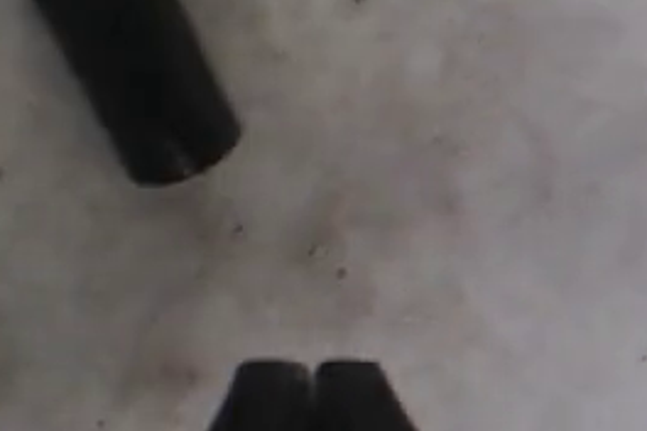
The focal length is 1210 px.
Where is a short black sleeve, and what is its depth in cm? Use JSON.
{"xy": [131, 52], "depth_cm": 15.8}
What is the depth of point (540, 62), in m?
0.21
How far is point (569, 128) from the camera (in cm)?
22.0
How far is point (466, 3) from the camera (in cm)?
20.4
